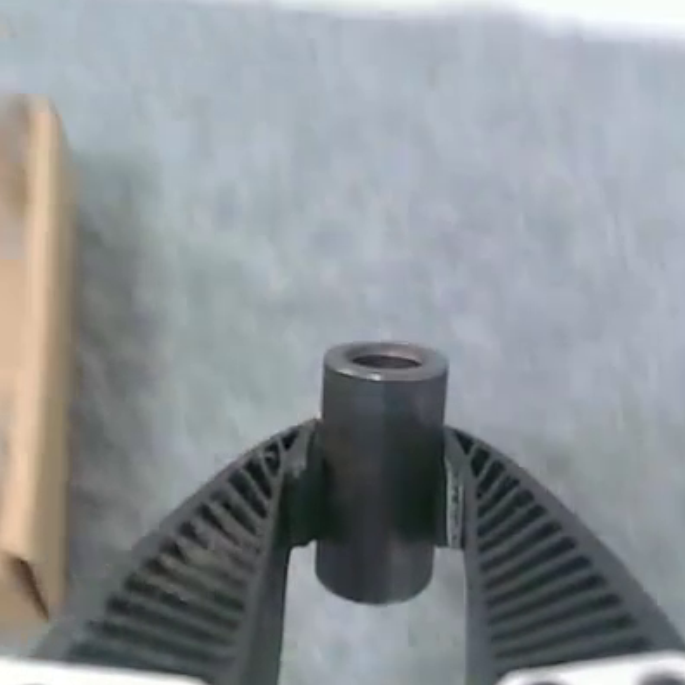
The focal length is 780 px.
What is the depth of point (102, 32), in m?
0.377
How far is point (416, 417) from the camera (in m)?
0.117
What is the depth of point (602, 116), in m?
0.406
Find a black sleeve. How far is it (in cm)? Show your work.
Location: (383, 445)
Edge pixels: (378, 604), (381, 343)
Apparent size = sqrt((381 - 378)**2 + (604 - 343)**2) = 261 px
Physical size ~ 4.1 cm
Depth = focal length * physical size / apparent size = 780 * 4.1 / 261 = 12.3 cm
